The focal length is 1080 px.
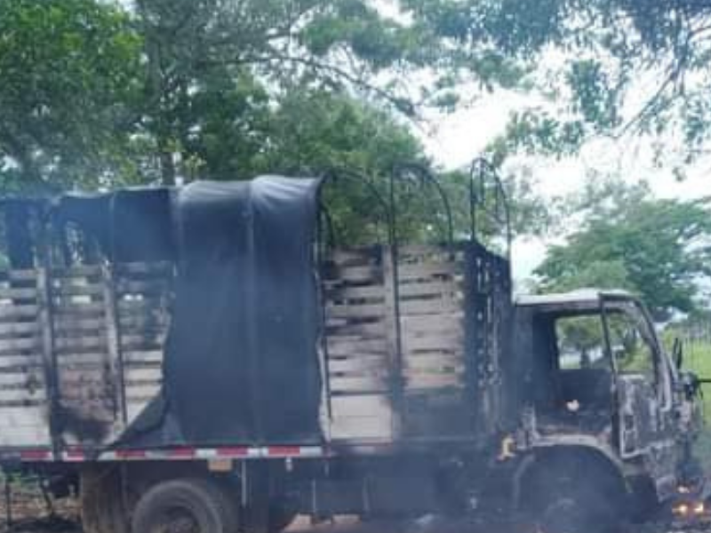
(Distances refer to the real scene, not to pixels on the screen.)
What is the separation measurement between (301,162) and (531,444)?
9.81 meters

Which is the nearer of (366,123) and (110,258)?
(110,258)

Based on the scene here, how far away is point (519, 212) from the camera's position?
2308 centimetres

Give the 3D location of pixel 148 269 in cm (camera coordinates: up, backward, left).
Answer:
(-2, -862, 166)

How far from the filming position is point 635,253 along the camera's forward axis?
21.7 meters

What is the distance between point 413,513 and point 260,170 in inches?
386

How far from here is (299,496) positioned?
28.9 ft

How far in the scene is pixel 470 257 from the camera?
8127 millimetres

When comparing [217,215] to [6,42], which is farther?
[6,42]

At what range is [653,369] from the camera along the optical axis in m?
9.05

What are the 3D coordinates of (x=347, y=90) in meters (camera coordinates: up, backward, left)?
(3.04, -18.58, 0.15)

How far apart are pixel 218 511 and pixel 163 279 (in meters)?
1.96

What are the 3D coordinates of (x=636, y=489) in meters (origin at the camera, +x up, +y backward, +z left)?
(-1.83, -8.88, -2.30)

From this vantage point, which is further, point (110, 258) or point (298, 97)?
point (298, 97)

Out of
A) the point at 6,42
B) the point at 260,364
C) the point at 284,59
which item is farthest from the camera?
the point at 284,59

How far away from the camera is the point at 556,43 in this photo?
9.73 meters

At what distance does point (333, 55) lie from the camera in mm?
17856

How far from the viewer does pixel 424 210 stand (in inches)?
579

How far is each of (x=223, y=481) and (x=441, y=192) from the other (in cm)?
299

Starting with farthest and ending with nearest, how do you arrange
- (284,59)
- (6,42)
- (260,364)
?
(284,59), (6,42), (260,364)

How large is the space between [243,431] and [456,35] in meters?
4.12

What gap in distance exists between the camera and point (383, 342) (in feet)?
26.8

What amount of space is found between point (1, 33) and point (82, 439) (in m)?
4.78
